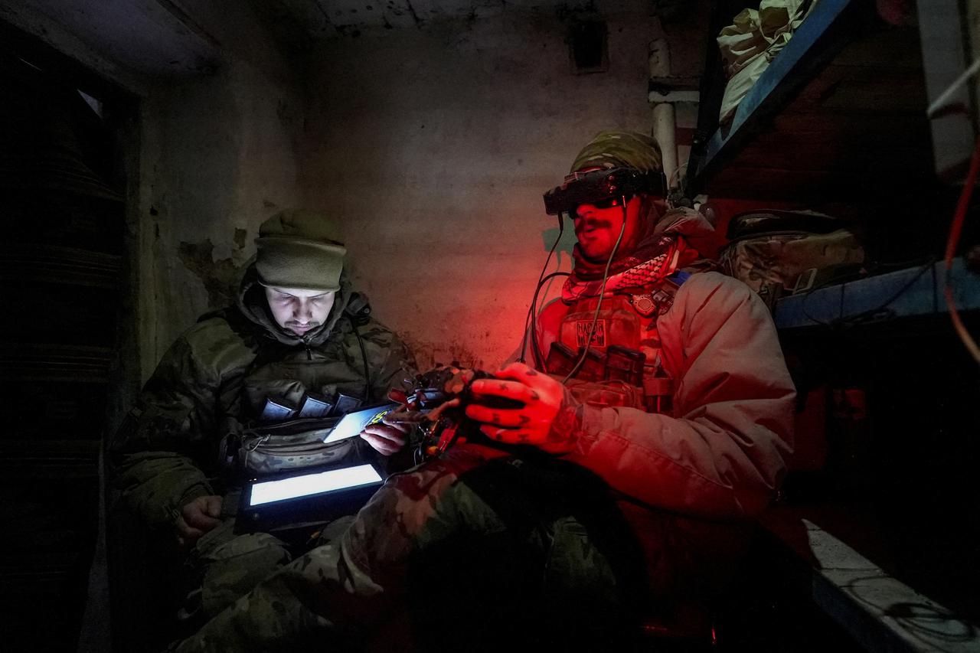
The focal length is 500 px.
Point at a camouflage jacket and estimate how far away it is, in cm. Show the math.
Location: (235, 394)
Edge pixels: (115, 468), (374, 321)
Apparent size = sqrt((374 - 115)^2 + (468 - 321)^2) = 298 px
Real size ≈ 62.3 cm
Depth = focal length * real size / apparent size = 500 * 62.3 / 298 = 104.5 cm
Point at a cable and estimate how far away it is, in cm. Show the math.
Location: (601, 299)
Edge pixels: (567, 381), (625, 195)
Apparent size = sqrt((625 - 567)^2 + (381 - 195)^2) = 195 px
Real size ≈ 33.1 cm
Depth = focal length * real size / apparent size = 500 * 33.1 / 195 = 84.9 cm
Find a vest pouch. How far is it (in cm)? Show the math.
Location: (291, 447)
Edge pixels: (237, 454), (356, 439)
Apparent size = sqrt((356 - 237)^2 + (454 - 439)^2) = 120 px
Real size ≈ 23.2 cm
Depth = focal length * real size / apparent size = 500 * 23.2 / 120 = 96.7 cm
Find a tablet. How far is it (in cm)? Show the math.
Location: (306, 496)
Edge pixels: (239, 512), (382, 478)
Apparent size = sqrt((382 - 239)^2 + (512 - 478)^2) = 147 px
Real size ≈ 25.0 cm
Depth = focal length * real size / apparent size = 500 * 25.0 / 147 = 85.0 cm
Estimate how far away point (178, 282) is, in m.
1.24
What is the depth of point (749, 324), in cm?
73.0
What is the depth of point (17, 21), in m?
0.96
